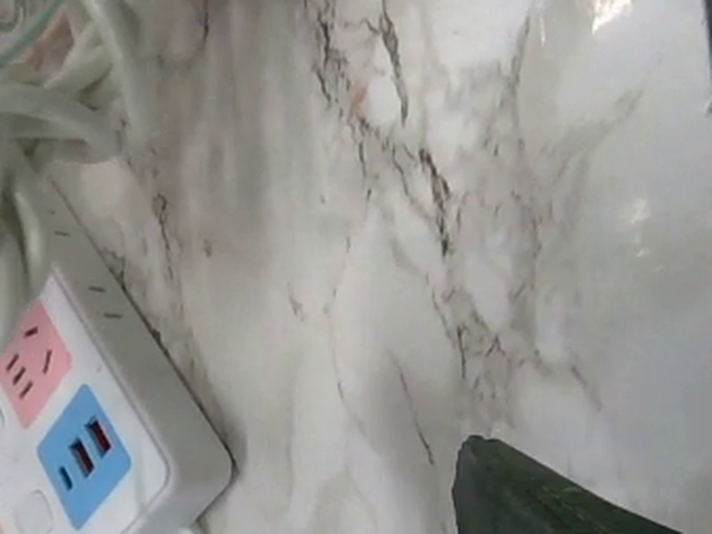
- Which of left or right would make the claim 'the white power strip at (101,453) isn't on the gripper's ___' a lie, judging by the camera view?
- left
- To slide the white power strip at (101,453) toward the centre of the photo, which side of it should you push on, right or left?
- left
